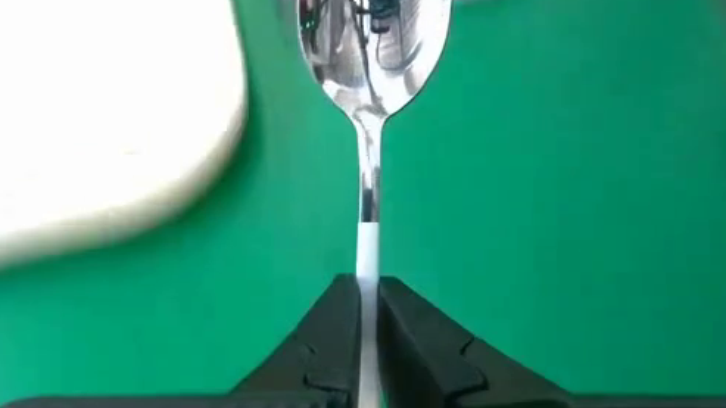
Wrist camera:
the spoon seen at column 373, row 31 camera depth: 4.2in
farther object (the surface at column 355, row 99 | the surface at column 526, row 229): the surface at column 526, row 229
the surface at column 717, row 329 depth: 8.1in
